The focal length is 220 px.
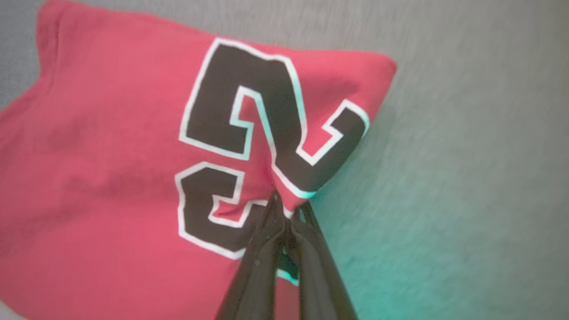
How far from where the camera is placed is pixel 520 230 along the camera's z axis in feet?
0.31

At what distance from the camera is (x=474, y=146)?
0.337 ft

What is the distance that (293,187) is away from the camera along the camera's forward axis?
0.294 ft

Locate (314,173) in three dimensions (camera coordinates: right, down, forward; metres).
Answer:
(0.012, -0.002, 0.090)

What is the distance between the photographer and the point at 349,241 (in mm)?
106

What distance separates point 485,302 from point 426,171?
0.209ft

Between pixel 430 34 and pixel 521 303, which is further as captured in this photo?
pixel 430 34

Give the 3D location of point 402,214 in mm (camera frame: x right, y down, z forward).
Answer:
(56, 17, 103)

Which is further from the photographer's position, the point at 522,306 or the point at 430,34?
the point at 430,34

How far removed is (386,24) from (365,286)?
141 millimetres

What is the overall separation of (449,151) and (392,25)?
0.08 metres

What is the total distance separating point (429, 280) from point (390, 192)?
0.04 meters

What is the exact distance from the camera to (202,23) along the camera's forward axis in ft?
0.47

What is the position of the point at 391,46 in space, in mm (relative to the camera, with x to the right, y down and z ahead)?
(58, -72, 118)

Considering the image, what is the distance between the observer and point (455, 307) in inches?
3.75

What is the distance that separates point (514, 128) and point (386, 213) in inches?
2.96

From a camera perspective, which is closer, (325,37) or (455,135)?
(455,135)

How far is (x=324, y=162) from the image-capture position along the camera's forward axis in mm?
91

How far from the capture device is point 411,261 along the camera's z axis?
10.0 cm

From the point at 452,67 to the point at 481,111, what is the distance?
1.08 inches

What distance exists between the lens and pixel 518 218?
9.5 cm
